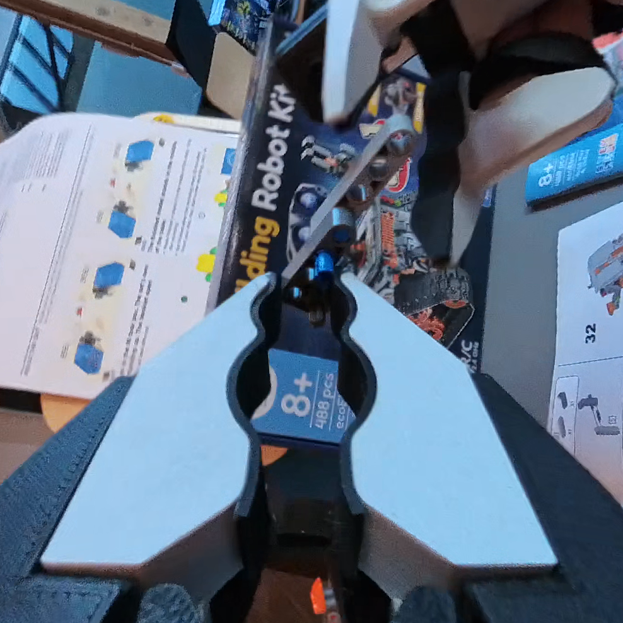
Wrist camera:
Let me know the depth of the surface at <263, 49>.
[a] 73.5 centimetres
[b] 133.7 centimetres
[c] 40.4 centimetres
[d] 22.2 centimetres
c
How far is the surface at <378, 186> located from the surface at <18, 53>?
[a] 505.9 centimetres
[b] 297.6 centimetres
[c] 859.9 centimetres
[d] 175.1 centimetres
a
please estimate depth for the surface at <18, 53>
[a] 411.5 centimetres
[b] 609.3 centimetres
a
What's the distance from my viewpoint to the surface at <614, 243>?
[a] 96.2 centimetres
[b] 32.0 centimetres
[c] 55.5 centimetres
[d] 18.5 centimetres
b
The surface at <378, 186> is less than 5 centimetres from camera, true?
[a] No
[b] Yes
a
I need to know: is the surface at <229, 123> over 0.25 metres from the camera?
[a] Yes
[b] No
a
